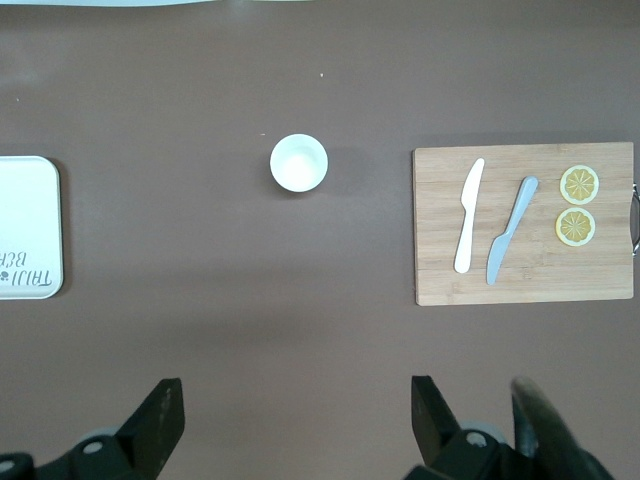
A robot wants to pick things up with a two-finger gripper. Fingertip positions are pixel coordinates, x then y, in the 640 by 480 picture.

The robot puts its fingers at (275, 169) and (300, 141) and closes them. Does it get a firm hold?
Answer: No

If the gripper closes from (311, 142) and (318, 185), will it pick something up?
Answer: No

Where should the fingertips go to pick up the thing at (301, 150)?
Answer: [[272, 179], [329, 155]]

